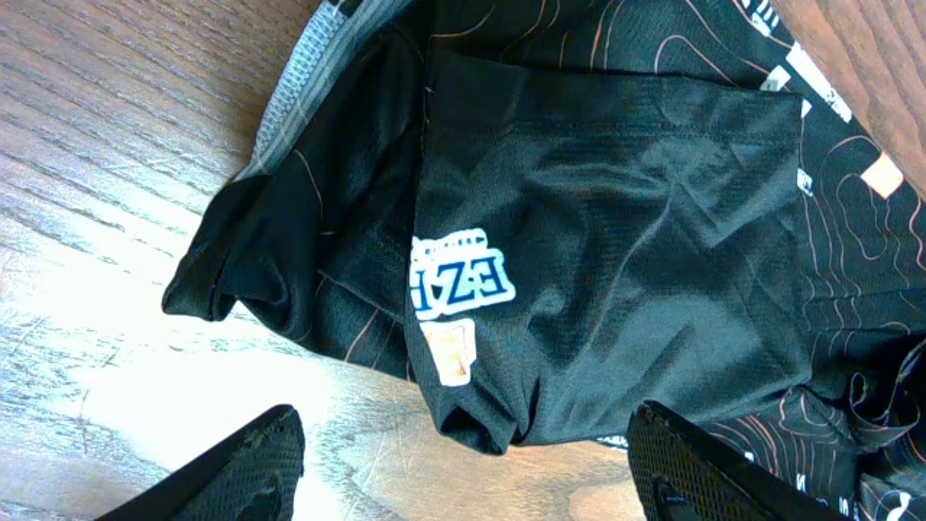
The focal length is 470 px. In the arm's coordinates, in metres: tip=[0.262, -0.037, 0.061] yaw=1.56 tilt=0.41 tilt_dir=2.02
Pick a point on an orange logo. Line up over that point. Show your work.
Orange logo: at (452, 352)
Where the gripper would land: (409, 343)
Error right in the picture ≈ 0.011 m
Error up in the picture ≈ -0.003 m
Picture right, in the arm's axes = (cos(yaw), sin(yaw)) = (cos(1.56), sin(1.56)) = (0.011, 1.000)
Picture up, in the arm's axes = (-sin(yaw), cos(yaw)) = (-1.000, 0.011)
Move = error right × picture right + error up × picture up = 0.011 × (0.011, 1.000) + (-0.003) × (-1.000, 0.011) = (0.003, 0.011) m
New position = tip + move = (0.262, -0.037) + (0.003, 0.011) = (0.265, -0.026) m
Distance to move = √(0.003² + 0.011²) = 0.011 m
Lined up before the move (within 0.02 m)? 0.011 < 0.02, so yes
